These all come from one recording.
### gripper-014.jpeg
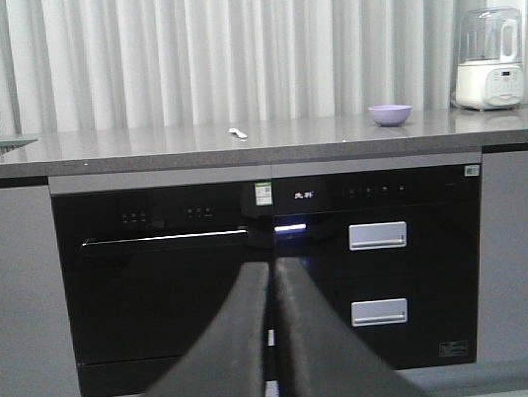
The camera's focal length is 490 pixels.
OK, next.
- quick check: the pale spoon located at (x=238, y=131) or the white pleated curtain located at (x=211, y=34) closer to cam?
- the pale spoon
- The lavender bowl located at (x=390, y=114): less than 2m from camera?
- yes
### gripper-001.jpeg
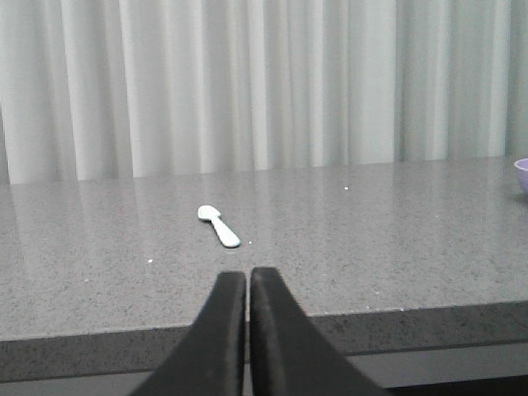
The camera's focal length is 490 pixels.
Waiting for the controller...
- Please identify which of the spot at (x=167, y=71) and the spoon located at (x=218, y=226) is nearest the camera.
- the spoon located at (x=218, y=226)
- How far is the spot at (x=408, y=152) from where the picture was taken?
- approximately 1.12m
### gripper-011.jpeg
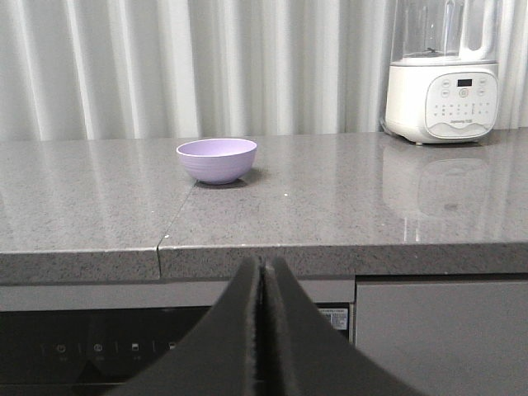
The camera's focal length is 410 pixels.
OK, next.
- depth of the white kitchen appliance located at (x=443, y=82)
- approximately 0.80m
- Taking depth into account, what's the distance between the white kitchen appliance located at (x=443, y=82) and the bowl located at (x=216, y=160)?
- approximately 0.49m
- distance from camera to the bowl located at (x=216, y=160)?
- approximately 0.62m
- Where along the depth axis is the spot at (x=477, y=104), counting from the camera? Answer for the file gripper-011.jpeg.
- approximately 0.82m
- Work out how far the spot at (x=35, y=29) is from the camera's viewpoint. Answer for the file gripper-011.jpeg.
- approximately 1.01m
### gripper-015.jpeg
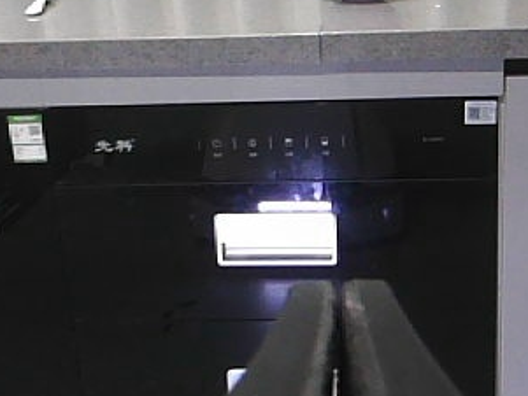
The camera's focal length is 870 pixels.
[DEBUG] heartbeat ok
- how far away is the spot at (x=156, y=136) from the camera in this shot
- approximately 1.13m
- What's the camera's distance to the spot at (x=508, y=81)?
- approximately 1.04m
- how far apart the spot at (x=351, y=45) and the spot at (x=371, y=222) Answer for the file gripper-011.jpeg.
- approximately 0.66m
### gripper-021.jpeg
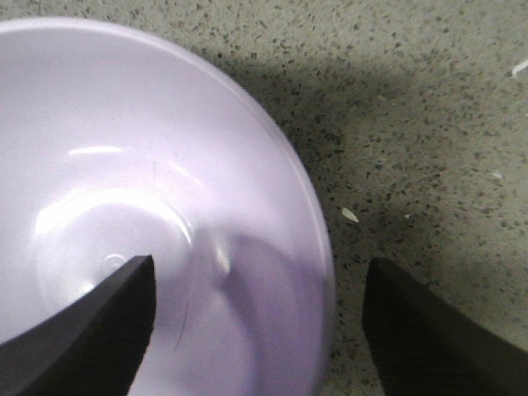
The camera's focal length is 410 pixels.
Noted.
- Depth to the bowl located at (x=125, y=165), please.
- approximately 0.15m
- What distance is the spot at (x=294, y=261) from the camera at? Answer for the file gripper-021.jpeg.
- approximately 0.12m
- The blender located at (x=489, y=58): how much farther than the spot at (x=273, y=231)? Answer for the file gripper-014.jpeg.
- approximately 0.41m
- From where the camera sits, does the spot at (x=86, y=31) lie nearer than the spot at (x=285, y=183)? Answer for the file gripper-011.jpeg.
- no
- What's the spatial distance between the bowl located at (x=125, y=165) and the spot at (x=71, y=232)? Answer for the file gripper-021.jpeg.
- approximately 0.03m
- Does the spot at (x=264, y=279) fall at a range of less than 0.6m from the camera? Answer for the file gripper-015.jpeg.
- no
